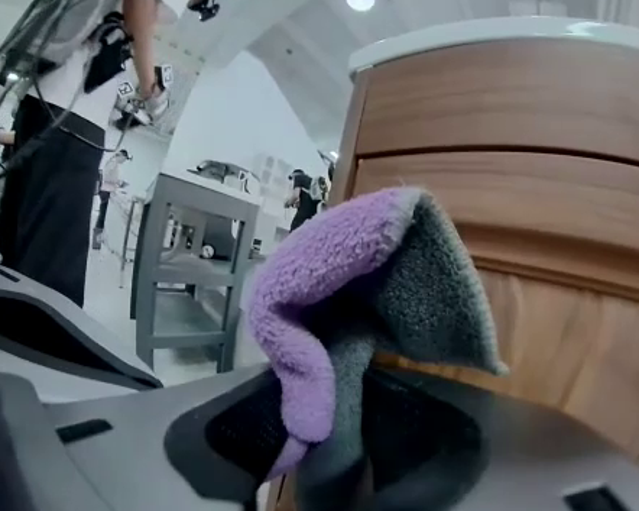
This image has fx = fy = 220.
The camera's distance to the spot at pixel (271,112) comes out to 344.6 cm.
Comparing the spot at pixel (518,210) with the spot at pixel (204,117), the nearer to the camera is the spot at pixel (518,210).
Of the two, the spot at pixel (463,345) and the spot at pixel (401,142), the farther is the spot at pixel (401,142).
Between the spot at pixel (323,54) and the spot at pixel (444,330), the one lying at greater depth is the spot at pixel (323,54).
